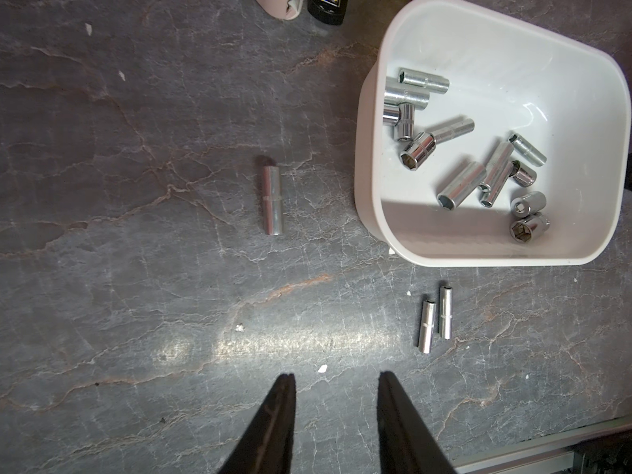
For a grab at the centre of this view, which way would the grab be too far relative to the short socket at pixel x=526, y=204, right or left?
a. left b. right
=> a.
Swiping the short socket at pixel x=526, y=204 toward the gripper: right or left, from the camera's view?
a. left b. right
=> a.
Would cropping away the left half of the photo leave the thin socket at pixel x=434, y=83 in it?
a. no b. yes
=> b.
